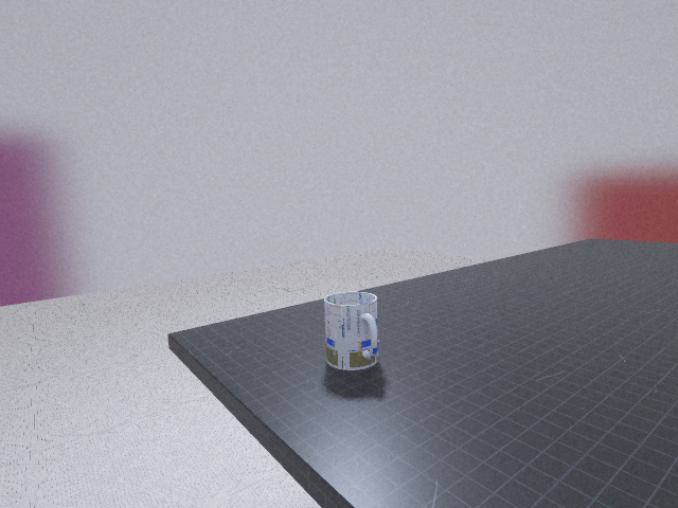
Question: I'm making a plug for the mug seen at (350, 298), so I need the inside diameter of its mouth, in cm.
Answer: 7.0 cm.

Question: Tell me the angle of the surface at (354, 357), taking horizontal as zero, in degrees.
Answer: 90 degrees.

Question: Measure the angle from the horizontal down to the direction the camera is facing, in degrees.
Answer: 8 degrees.

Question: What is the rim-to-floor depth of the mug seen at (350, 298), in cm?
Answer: 8.9 cm.

